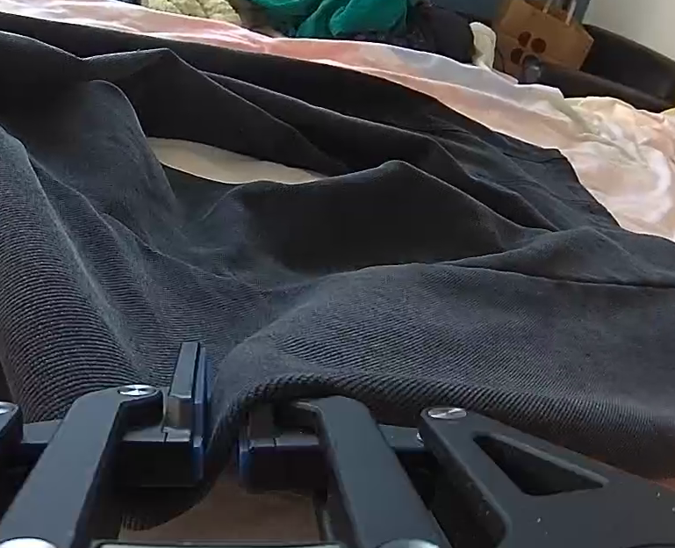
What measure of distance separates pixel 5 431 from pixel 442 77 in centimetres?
76.1

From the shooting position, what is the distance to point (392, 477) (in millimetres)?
82

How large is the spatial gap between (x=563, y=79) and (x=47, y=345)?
4.821 feet

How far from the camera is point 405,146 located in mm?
464

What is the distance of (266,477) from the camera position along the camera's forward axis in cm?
10.3

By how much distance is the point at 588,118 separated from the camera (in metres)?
0.91

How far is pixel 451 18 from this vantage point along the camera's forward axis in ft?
5.13

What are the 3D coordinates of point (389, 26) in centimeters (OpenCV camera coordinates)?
(13.7, -58.1, 148.6)

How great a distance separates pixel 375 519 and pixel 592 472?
3.3 centimetres

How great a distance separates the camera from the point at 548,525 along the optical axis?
0.07m

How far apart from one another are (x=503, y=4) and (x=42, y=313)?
2069 millimetres

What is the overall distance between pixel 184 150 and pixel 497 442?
356 mm

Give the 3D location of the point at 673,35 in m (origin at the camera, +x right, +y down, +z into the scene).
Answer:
(1.152, -0.740, 1.871)

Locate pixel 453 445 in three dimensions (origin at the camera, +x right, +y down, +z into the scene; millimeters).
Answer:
(17, 24, 90)

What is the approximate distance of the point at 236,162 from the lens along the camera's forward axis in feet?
1.39

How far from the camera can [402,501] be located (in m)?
0.08

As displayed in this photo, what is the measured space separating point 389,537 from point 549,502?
21 millimetres

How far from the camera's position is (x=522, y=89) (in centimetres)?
84.2
